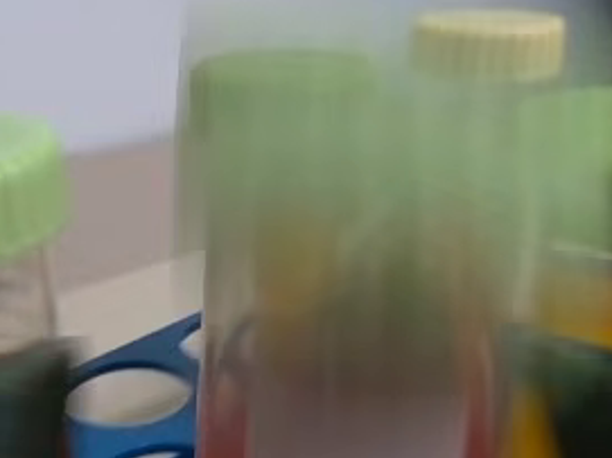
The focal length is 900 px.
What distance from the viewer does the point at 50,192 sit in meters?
0.12

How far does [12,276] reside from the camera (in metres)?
0.11

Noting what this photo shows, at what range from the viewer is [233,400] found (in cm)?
7.7

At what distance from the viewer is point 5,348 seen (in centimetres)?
11.4

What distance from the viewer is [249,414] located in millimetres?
75

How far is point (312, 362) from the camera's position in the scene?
0.07 meters

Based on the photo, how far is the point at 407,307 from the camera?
0.07 meters

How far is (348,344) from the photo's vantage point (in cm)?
7.1

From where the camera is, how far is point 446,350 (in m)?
0.08
